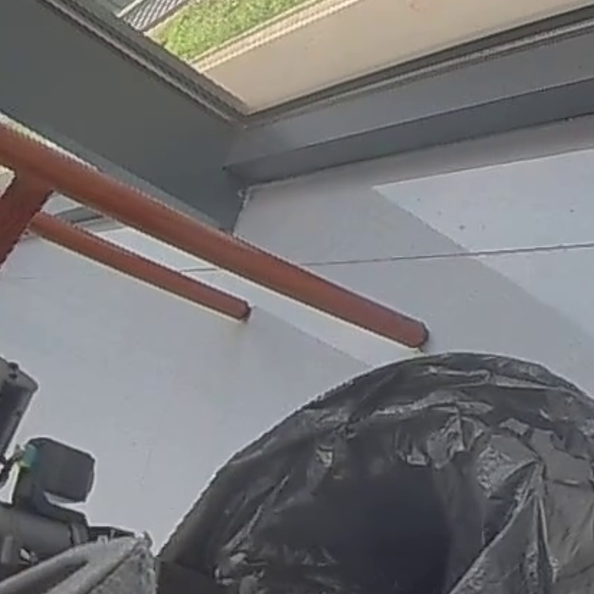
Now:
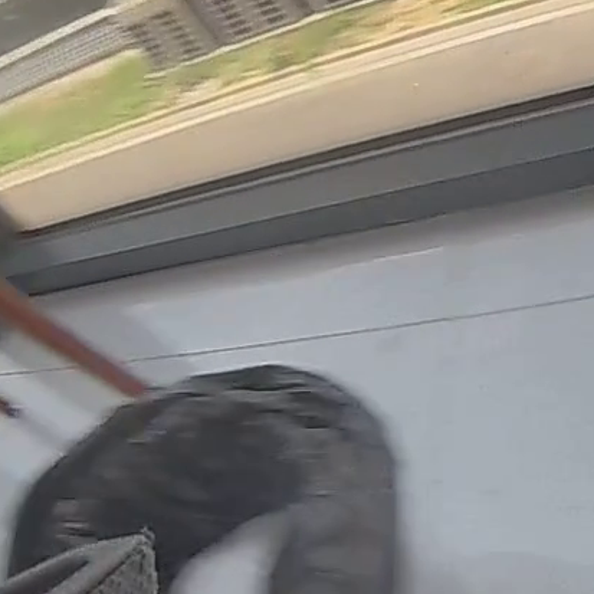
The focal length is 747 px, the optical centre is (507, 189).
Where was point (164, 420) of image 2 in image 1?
[355, 417]
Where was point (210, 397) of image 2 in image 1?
[412, 393]
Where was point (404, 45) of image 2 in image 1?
out of view
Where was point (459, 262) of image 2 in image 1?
out of view
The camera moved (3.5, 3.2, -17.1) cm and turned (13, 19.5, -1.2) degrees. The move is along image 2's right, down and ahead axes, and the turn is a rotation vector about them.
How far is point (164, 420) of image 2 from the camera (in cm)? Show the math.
Same point in image 1: (355, 417)
Lens distortion: too large to triangulate
Depth ≈ 44.6 cm
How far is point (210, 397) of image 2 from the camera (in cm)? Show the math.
Same point in image 1: (412, 393)
Lens distortion: too large to triangulate
Depth ≈ 44.8 cm
